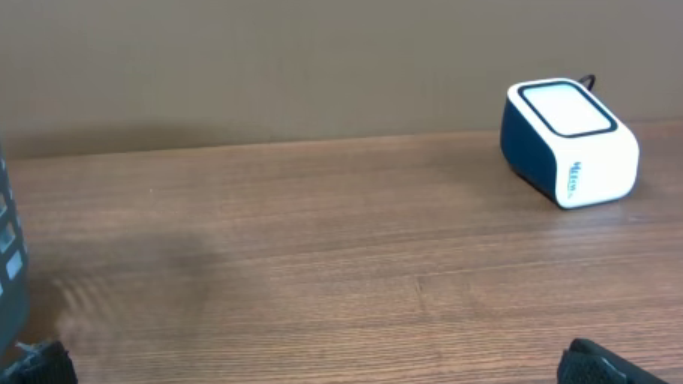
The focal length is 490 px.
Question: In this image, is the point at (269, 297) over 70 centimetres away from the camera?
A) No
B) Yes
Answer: A

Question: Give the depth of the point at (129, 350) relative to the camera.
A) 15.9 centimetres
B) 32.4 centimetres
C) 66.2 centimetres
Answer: B

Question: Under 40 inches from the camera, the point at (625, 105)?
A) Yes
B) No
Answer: A

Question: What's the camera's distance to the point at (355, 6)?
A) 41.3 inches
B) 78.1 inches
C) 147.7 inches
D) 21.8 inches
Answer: D

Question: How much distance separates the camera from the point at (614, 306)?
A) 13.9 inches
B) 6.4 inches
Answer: A

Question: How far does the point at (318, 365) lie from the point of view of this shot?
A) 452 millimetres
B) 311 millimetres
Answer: B

